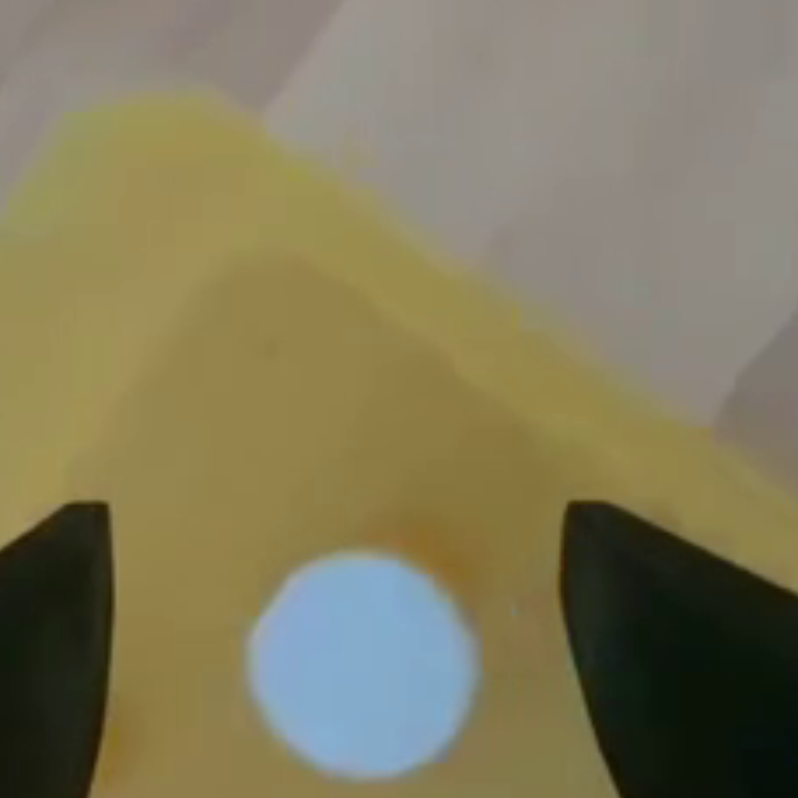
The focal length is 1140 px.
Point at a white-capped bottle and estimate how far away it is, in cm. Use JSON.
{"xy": [362, 663], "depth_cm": 13.3}
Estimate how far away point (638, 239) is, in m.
0.190
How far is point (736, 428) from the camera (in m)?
0.186
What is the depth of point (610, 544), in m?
0.095
